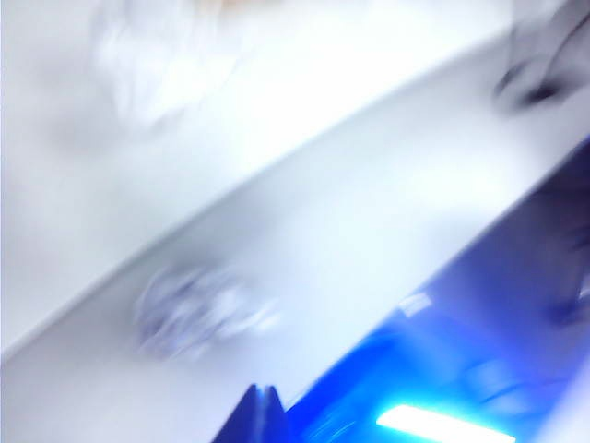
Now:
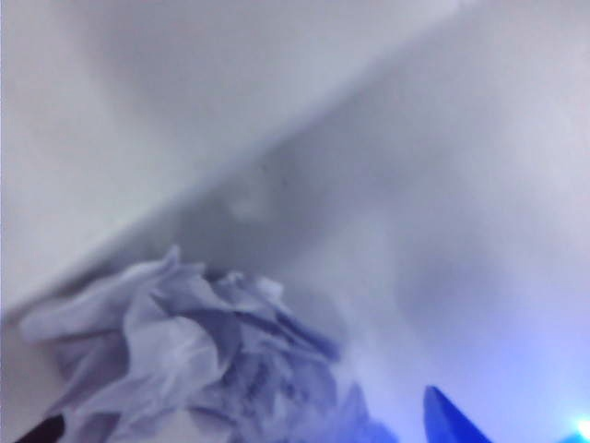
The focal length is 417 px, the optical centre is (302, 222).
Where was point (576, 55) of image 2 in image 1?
[339, 170]
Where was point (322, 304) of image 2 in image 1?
[248, 278]
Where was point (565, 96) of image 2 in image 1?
[338, 185]
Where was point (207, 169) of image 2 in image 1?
[193, 221]
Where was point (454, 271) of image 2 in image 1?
[306, 259]
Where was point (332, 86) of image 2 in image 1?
[244, 185]
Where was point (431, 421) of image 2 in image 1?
on the gripper
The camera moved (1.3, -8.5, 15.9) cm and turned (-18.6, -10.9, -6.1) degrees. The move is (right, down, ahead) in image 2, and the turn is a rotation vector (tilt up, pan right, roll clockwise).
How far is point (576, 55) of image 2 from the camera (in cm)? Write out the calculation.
Match in image 1: (339, 170)
Lens distortion: small
Without the rotation = (339, 170) rotated by (18.6, 10.9, 6.1) degrees = (444, 26)
Disparity in x = 444 - 576 = -132 px
Pixels from centre = 444 - 302 = 142 px
Depth = (focal length * move right - pixels from centre * move ahead) / disparity = (417 * 1.3 - 142 * 15.9) / (-132) = (542.1 - 2257.8) / (-132) = -1715.7 / (-132) = 13.0 cm
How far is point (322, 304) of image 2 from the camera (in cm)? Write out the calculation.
Match in image 1: (248, 278)
Lens distortion: small
Without the rotation = (248, 278) rotated by (18.6, 10.9, 6.1) degrees = (330, 139)
Disparity in y = 139 - 304 = -165 px
Pixels from centre = 139 - 222 = -83 px
Depth = (focal length * move down - pixels from centre * move ahead) / disparity = (417 * (-8.5) - (-83) * 15.9) / (-165) = (-3544.5 - (-1319.7)) / (-165) = -2224.8 / (-165) = 13.5 cm
